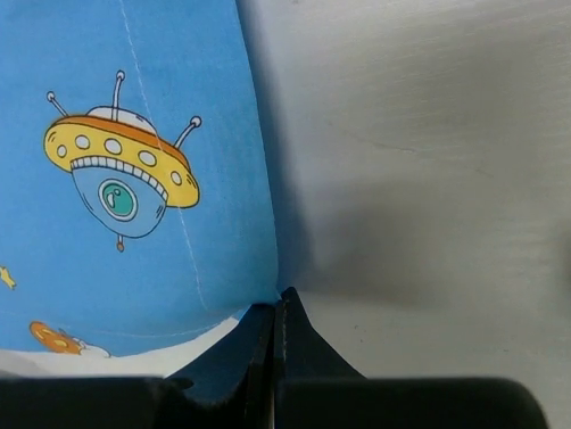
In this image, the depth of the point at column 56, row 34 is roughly 13.0 cm.
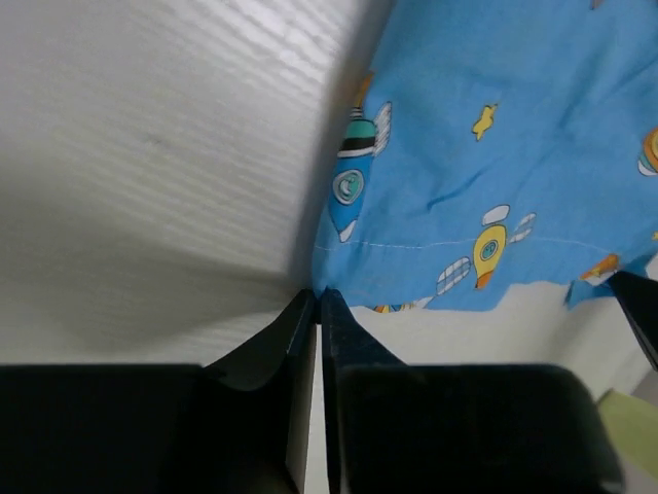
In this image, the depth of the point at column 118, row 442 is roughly 3.0 cm.
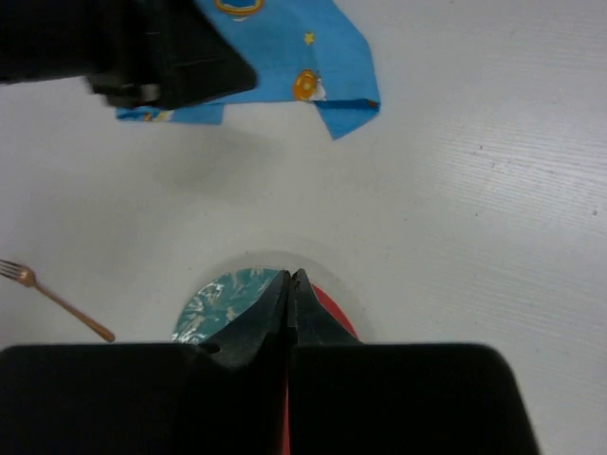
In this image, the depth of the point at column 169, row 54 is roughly 21.2 cm.
